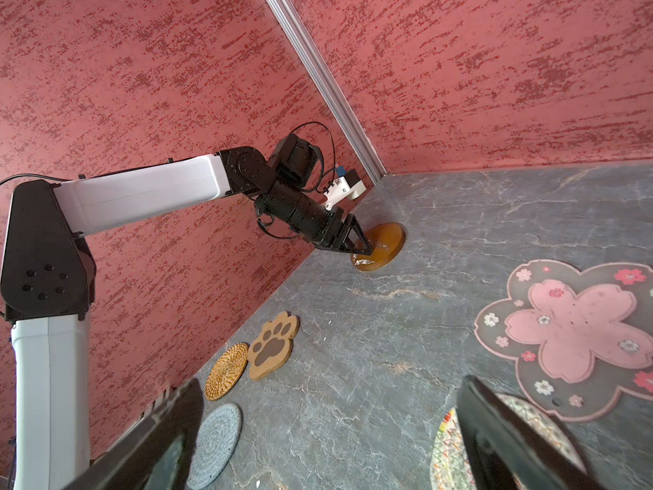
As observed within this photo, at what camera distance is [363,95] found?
63.0 centimetres

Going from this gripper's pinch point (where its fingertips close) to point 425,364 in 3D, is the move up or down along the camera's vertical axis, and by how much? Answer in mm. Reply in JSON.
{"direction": "down", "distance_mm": 76}

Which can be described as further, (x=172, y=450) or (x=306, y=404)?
(x=306, y=404)

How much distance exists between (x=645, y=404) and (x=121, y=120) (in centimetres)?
77.2

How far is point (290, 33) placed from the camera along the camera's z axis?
2.019ft

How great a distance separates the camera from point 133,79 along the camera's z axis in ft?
1.707

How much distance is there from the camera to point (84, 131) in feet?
1.648

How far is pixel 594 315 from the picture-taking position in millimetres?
245

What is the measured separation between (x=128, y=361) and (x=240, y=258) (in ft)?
1.002

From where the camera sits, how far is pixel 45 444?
0.279 meters

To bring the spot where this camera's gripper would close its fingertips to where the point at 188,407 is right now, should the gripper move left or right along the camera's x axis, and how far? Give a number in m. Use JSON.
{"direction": "left", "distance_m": 0.042}

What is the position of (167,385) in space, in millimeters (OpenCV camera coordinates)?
(-368, 303, 643)

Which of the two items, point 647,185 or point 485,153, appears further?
point 485,153

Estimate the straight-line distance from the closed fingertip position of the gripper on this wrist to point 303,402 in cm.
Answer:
32.0

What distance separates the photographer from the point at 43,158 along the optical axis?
48.4 cm

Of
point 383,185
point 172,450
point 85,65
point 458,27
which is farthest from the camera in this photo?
point 383,185

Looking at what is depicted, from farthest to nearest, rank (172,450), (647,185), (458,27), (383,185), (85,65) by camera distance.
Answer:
(383,185)
(85,65)
(458,27)
(647,185)
(172,450)

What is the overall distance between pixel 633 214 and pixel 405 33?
38.8 cm

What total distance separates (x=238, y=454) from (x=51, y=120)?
0.608 meters

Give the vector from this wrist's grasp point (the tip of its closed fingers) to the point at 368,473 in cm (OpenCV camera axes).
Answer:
(4.2, 15.7, 17.4)

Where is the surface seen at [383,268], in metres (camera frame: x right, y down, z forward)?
(0.097, 0.036, 0.470)

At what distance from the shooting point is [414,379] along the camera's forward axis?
30.6 centimetres

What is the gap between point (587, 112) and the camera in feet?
1.138

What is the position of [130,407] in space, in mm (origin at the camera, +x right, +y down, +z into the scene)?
(-433, 335, 616)

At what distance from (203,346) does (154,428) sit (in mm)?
667

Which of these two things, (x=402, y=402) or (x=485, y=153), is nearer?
(x=402, y=402)

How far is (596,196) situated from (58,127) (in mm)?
829
